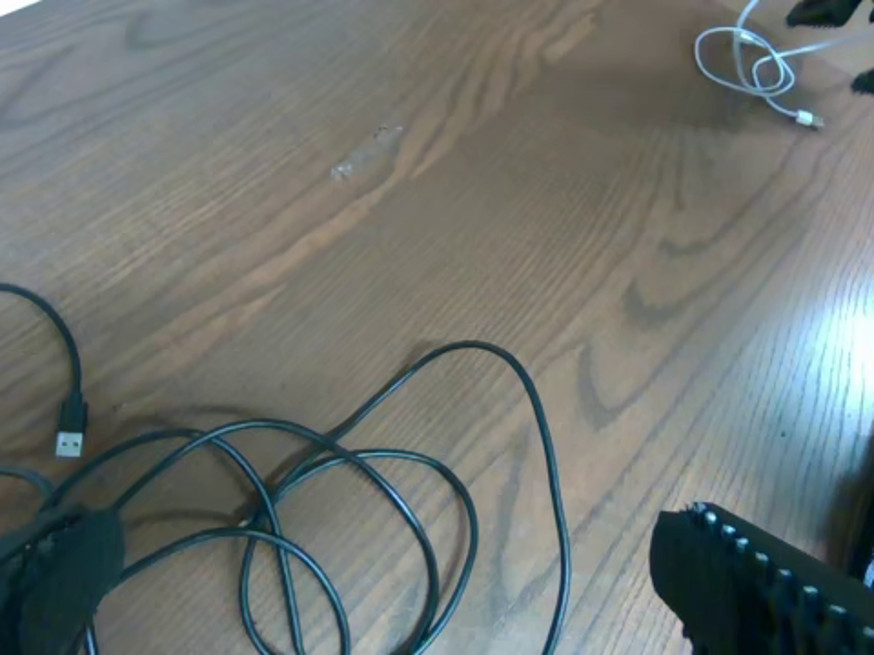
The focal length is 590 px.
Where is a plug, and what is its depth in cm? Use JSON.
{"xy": [73, 410], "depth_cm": 32.6}
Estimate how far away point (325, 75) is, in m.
0.512
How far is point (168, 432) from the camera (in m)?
0.334
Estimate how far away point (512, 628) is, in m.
0.315
